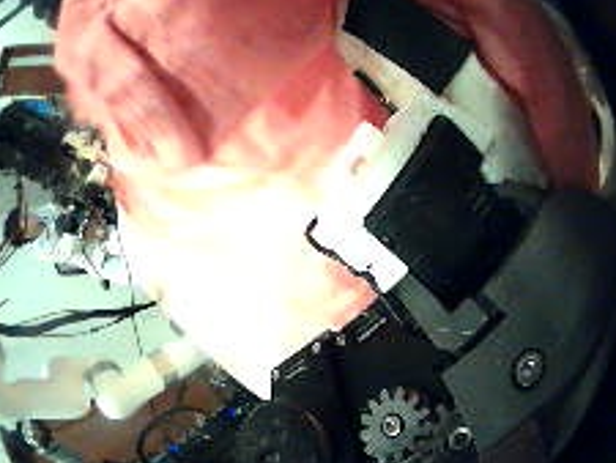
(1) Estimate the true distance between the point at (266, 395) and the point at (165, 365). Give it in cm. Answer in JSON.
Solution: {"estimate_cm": 23.9}
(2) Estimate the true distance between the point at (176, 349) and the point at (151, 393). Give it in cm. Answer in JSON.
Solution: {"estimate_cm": 12.3}
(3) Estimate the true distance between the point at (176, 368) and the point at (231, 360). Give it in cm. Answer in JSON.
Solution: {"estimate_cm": 15.3}
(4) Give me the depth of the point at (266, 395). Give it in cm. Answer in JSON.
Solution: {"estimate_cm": 33.9}
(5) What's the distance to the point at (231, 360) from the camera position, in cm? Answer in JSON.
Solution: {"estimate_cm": 35.6}
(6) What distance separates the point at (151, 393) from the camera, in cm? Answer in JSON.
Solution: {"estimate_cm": 28.6}
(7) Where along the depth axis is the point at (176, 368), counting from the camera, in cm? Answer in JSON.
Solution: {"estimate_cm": 35.4}
